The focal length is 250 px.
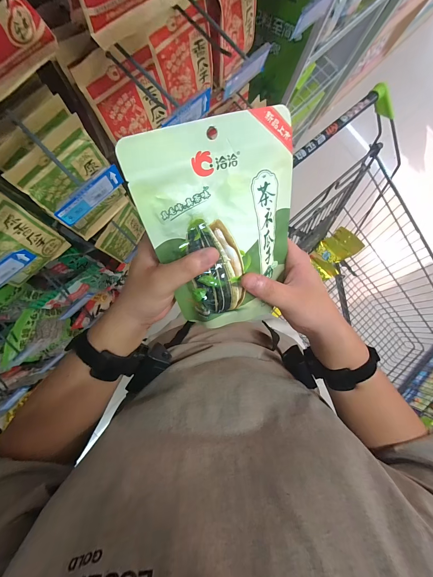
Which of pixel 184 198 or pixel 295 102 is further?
pixel 295 102

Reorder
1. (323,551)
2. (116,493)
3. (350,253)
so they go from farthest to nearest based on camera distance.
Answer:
(350,253) → (116,493) → (323,551)

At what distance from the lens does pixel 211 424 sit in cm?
28.6

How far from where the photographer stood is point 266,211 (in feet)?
0.794

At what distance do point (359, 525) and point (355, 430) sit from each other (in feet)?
0.582

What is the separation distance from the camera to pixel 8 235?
17.17 inches

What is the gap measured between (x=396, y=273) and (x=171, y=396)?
994 mm

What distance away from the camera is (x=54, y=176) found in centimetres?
40.6

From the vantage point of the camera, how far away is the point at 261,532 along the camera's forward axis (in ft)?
0.575

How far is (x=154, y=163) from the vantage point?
199mm

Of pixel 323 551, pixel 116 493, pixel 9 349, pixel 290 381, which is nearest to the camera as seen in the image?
pixel 323 551

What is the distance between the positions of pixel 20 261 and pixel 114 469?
0.279 meters

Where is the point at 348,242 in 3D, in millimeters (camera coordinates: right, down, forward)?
(541, -188, 1028)

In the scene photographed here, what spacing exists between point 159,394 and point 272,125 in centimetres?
32.4

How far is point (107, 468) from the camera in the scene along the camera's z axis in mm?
228

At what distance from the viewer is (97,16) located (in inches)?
11.12

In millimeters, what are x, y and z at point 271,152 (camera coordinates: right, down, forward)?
(49, -121, 222)

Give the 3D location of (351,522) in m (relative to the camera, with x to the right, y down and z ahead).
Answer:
(0.098, 0.170, 0.181)

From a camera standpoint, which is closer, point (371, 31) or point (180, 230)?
point (180, 230)

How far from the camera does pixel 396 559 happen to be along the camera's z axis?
0.538 ft

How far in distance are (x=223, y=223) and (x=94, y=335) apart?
193 mm

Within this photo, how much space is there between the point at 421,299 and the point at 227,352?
0.914 metres

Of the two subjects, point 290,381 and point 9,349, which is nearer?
point 290,381
